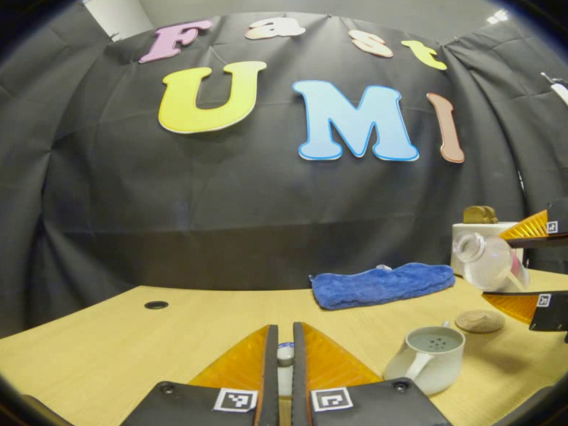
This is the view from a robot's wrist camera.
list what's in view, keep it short Gripper jaws, blue cloth, pale pot, clear bottle, toaster with bread, table, letters, black curtain
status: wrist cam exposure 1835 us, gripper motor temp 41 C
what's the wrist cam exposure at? The wrist cam exposure is 1835 us.
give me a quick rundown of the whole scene A light wood table sits in front of a black curtain with colourful letters on it. Orange gripper jaws are at the bottom centre, and a second pair at the right is around a clear bottle. A blue cloth, a pale pot and a white toaster with bread are on the right half of the table.
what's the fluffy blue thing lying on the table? It looks like a folded cloth or towel.
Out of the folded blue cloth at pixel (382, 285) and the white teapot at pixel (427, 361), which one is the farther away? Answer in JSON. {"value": "folded blue cloth"}
